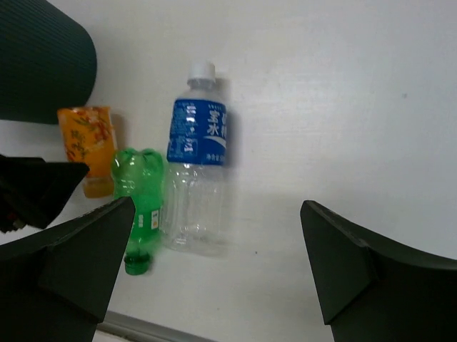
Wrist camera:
To line the orange bottle located at (86, 127) up with the gripper, the robot's other arm would have to move it in this image to the right.
With the camera unmoved, the horizontal direction the green plastic bottle located at (137, 170) must move in to be centred is right.
